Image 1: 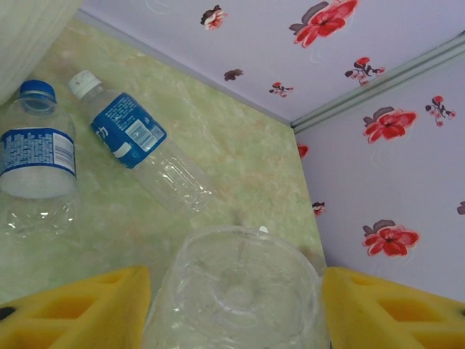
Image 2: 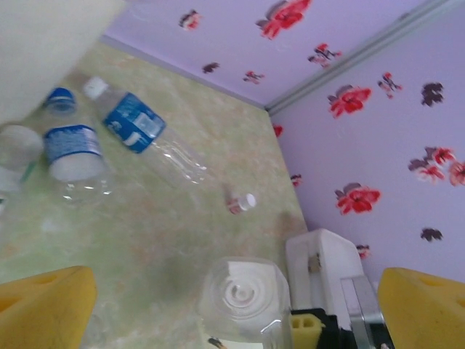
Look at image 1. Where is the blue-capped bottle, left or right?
left
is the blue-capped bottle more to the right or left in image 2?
left
